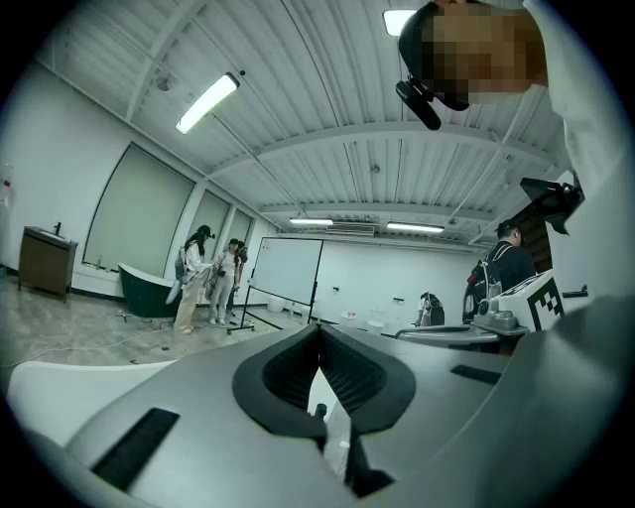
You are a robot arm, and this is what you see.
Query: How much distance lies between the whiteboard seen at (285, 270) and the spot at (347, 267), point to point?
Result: about 311cm
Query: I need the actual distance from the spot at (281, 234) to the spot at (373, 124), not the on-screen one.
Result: about 544cm
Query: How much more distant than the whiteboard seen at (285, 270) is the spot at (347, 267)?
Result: about 252cm
